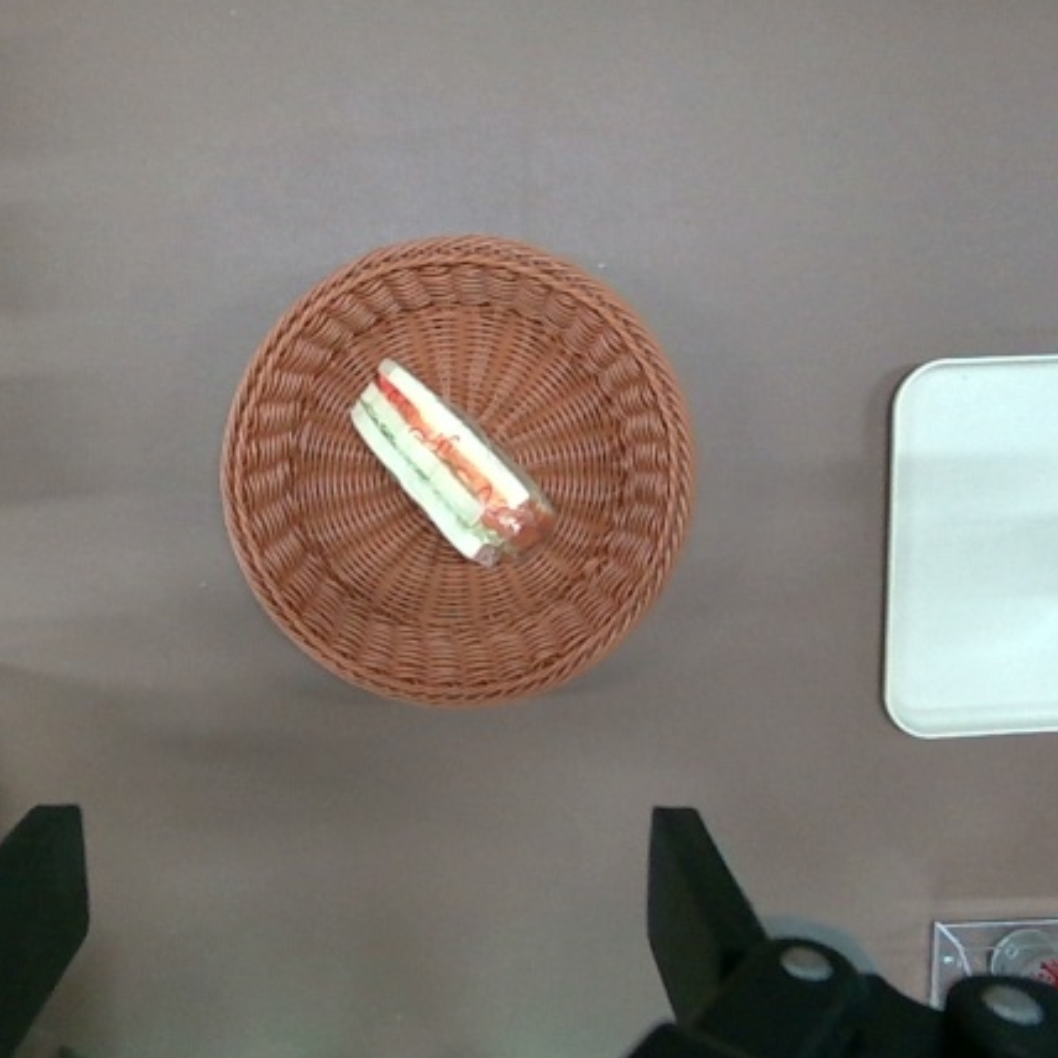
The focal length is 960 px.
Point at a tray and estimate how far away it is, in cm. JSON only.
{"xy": [1032, 552], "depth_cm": 63.6}
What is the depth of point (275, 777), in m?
0.652
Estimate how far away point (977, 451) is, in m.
0.624
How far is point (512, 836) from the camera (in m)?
0.662
